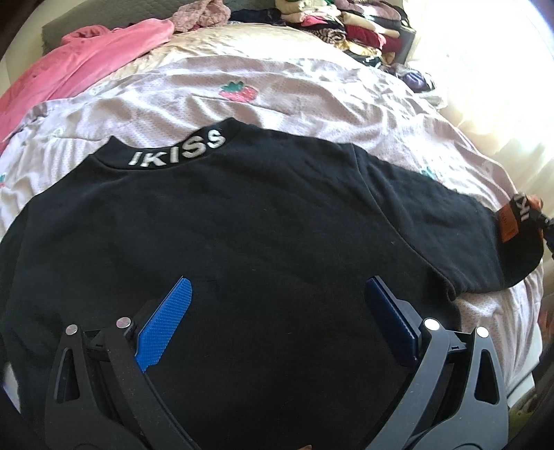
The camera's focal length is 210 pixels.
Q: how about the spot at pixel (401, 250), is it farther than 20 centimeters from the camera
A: no
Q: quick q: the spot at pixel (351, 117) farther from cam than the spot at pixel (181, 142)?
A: yes
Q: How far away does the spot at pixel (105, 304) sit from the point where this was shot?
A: about 9.7 centimeters
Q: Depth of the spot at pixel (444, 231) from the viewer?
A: about 16.4 centimeters
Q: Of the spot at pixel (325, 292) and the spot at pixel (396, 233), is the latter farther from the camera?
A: yes
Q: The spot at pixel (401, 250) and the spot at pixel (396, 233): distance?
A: about 1.5 centimeters
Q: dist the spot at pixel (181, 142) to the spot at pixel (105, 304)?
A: about 15.0 centimeters
